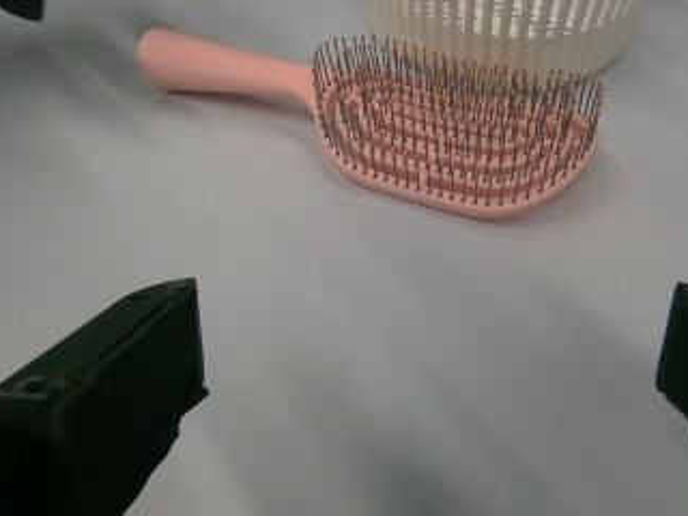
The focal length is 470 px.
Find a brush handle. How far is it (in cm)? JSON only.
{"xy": [188, 63], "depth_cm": 23.0}
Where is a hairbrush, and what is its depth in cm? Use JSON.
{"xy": [463, 134], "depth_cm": 19.2}
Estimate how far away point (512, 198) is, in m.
0.180
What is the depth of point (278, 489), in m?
0.134
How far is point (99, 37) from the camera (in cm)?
30.3
